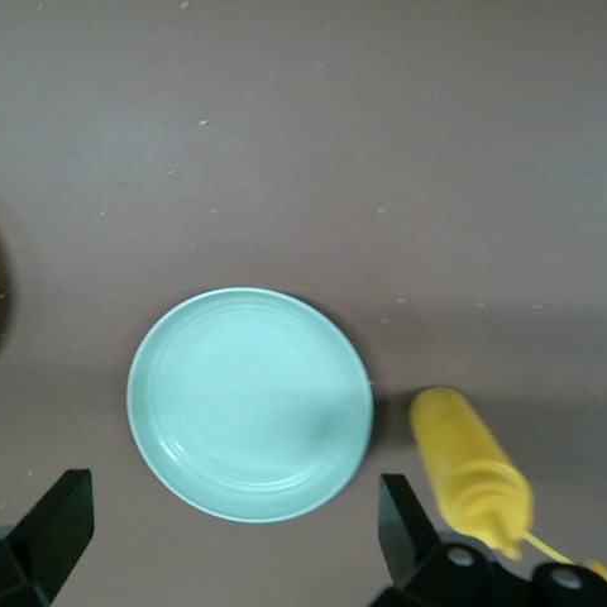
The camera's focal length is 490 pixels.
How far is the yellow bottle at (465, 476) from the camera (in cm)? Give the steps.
Physical size: about 4.6 cm
Edge pixels: (436, 499), (502, 450)
Size in the image = sqrt((502 - 436)^2 + (499 - 450)^2) = 82 px
Distance from the camera = focal length * physical size / size in the image = 490 * 4.6 / 82 = 27.5 cm
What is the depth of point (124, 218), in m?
0.41
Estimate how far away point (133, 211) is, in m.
0.40
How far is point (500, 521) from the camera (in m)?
0.25
